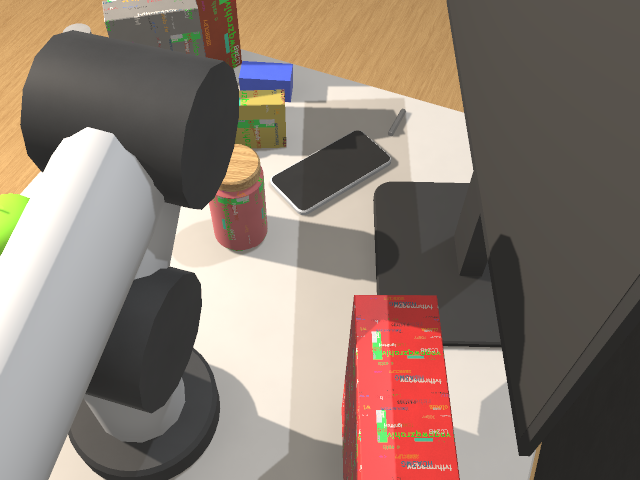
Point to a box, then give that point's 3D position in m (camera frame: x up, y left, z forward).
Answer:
(262, 119), at (0.147, 0.070, 0.815)

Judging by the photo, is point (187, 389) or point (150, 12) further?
point (150, 12)

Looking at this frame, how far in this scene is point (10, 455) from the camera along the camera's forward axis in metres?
0.368

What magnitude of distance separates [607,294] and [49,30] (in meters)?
2.360

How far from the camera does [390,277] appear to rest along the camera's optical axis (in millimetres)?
730

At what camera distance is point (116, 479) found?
58.9 cm

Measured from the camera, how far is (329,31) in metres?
2.320

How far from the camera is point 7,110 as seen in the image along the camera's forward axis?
6.758ft

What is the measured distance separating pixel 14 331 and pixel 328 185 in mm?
482

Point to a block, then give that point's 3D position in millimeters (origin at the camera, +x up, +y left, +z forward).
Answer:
(267, 77), at (215, 69, 882)

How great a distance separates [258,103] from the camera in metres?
0.797

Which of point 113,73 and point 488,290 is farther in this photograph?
point 488,290

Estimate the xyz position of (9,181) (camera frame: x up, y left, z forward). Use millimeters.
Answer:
(166, 879, 1889)

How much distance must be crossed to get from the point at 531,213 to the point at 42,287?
12.52 inches

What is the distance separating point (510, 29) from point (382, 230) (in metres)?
0.302

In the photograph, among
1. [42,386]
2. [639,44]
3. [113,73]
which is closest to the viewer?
[639,44]

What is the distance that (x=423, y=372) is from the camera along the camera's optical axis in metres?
0.445

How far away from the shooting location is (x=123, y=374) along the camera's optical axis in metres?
0.445

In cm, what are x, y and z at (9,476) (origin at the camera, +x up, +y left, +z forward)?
(-13.0, 17.1, 36.7)
